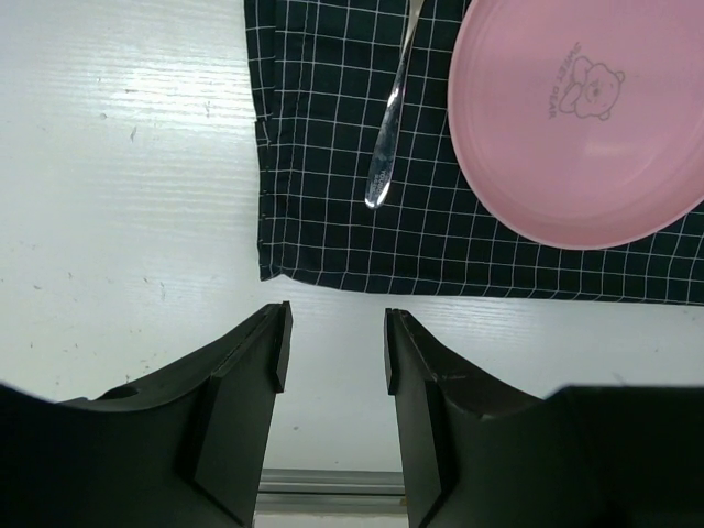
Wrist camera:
**Which of these is closer to the viewer: the point at 114,36 or the point at 479,277?
A: the point at 479,277
B: the point at 114,36**
B

**Which of these is closer to the viewer: the point at 449,404 or the point at 229,96?
A: the point at 449,404
B: the point at 229,96**
A

**Which of these is closer to the viewer: the point at 649,287 or the point at 248,149?
A: the point at 649,287
B: the point at 248,149**
B

**Please report the distance between the lens and the point at 43,198.
A: 0.157 meters
B: 0.279 meters**
B

**What's the distance between the point at 449,404 and the point at 43,198?
A: 0.310 meters
B: 0.661 meters**
A

**Let me check the distance from the point at 649,287 to the point at 229,96.
A: 0.326 meters
B: 0.566 meters
C: 0.108 meters
D: 0.187 meters**
A

